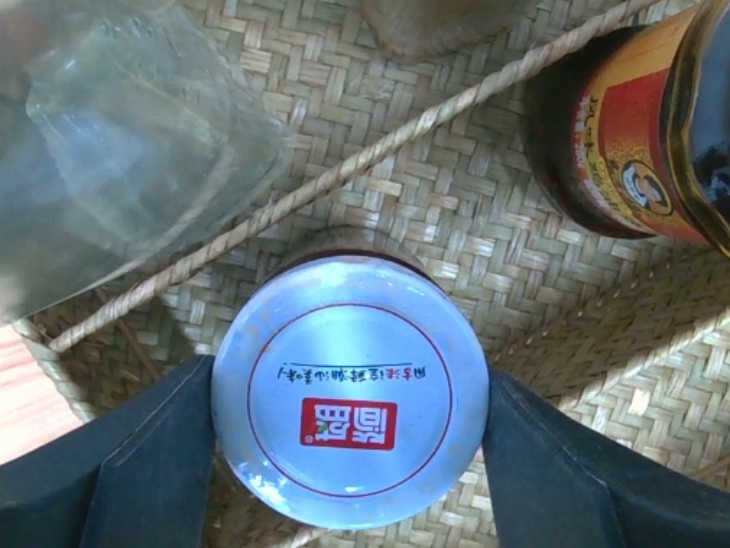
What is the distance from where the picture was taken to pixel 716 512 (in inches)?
2.58

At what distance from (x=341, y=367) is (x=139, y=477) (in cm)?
5.0

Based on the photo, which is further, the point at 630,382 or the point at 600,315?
the point at 630,382

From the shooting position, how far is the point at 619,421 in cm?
24.0

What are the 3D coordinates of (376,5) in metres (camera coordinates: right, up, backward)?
(0.003, 0.076, -0.180)

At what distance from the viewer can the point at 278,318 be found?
0.426 feet

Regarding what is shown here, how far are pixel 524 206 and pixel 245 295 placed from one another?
0.348 feet

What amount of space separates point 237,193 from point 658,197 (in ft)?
0.338

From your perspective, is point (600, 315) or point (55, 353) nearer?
point (55, 353)

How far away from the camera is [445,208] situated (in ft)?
0.739

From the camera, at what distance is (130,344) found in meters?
0.223

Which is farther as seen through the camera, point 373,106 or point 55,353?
point 373,106

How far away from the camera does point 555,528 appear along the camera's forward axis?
9.2 centimetres

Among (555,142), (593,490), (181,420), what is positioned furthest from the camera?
(555,142)

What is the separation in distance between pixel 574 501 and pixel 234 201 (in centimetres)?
11.7

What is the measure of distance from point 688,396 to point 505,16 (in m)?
0.158

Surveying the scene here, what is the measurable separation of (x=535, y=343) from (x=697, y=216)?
0.108 metres

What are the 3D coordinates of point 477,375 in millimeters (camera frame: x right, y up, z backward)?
(24, -22, -133)

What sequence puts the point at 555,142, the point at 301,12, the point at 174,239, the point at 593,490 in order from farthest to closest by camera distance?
the point at 301,12, the point at 555,142, the point at 174,239, the point at 593,490

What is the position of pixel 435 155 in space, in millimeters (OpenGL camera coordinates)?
(25, 41, -222)

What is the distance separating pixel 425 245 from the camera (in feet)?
0.744

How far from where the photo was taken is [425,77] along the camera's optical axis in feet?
0.715

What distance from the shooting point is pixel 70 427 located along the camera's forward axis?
236 mm
